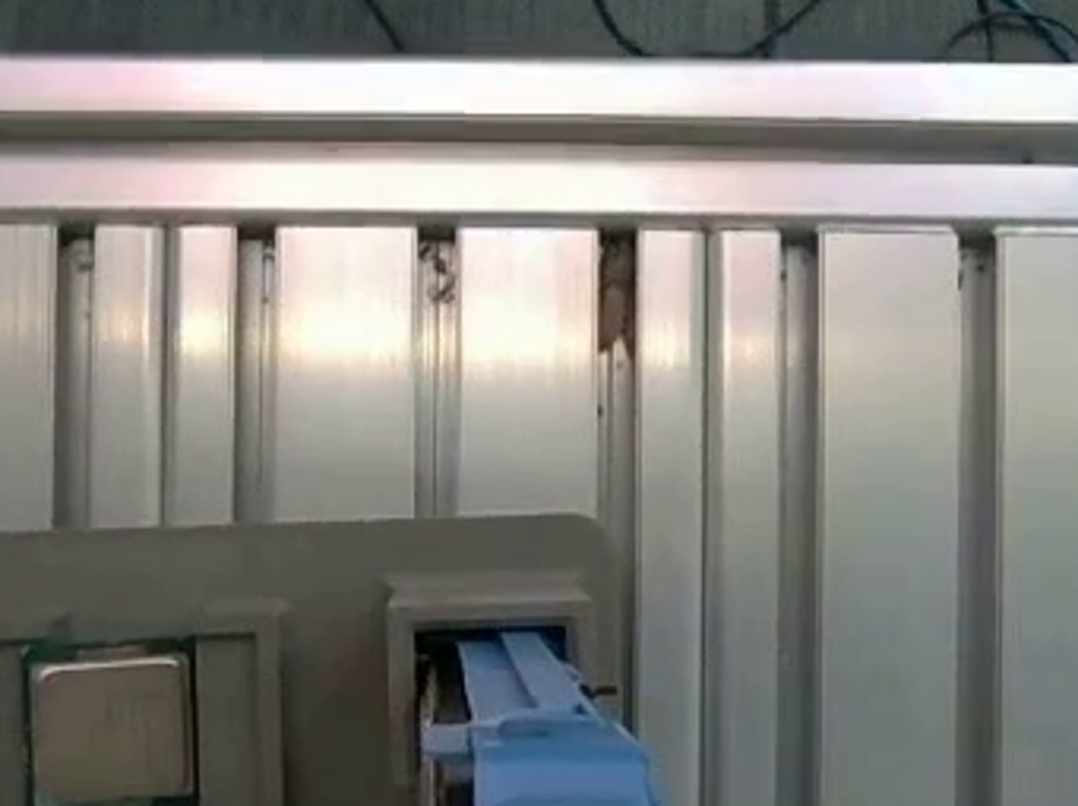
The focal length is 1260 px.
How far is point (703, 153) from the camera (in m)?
0.280
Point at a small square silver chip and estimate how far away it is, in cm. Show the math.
Location: (109, 712)
Edge pixels: (30, 733), (191, 733)
Size in pixels = 191 - 30 = 161 px
True size: about 3.2 cm
Depth = focal length * true size / size in pixels = 1260 * 3.2 / 161 = 25.0 cm
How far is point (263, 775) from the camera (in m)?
0.258
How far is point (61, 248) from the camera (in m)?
0.284
